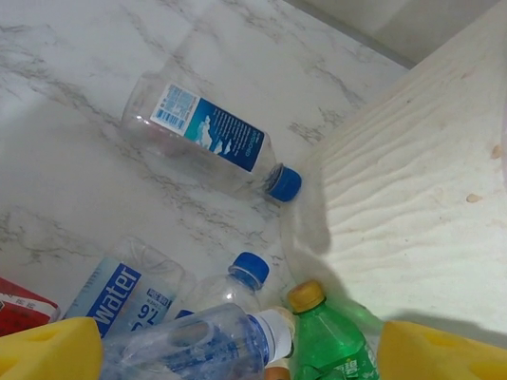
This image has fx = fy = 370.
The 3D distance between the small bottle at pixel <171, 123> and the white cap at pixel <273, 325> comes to 0.17 m.
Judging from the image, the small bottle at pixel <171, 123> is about 0.16 m long.
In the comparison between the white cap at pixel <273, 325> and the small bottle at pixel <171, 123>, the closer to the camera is the white cap.
